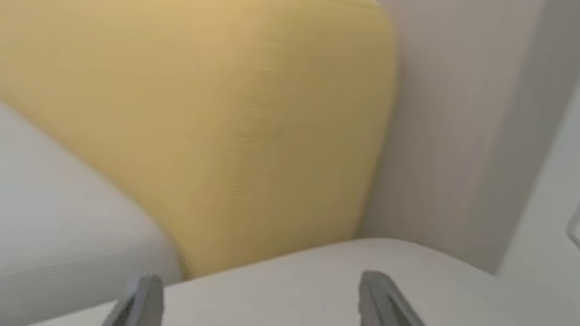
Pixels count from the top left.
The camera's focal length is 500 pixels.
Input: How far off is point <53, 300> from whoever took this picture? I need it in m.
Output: 0.492 meters
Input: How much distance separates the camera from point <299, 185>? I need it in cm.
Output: 65.3 centimeters
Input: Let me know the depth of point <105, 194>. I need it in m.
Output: 0.670 meters
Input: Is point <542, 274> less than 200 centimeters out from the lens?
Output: Yep
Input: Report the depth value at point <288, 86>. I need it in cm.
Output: 59.0 centimeters
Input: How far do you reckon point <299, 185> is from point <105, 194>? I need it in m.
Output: 0.265 meters
